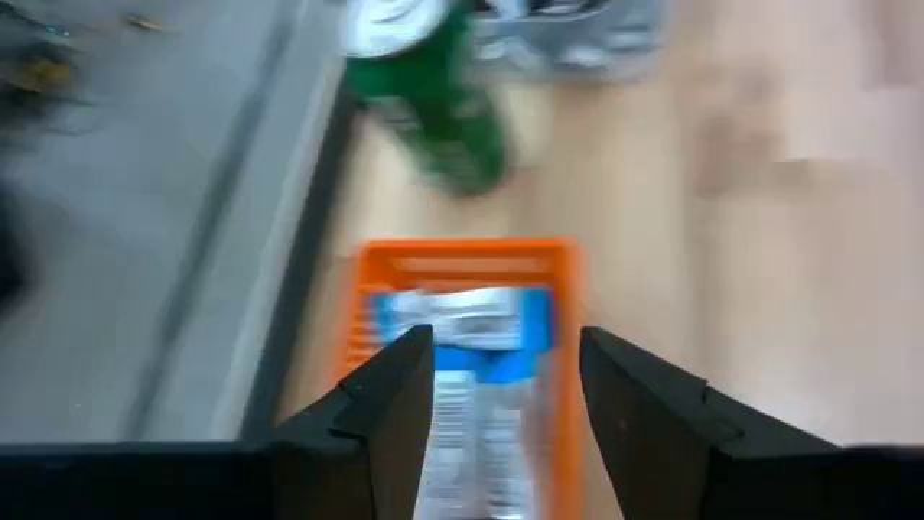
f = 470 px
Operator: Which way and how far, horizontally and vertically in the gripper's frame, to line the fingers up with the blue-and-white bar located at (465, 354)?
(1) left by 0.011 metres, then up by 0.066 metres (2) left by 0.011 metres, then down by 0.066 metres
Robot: 2
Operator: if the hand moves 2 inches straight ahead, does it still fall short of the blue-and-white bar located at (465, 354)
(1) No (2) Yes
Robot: 2
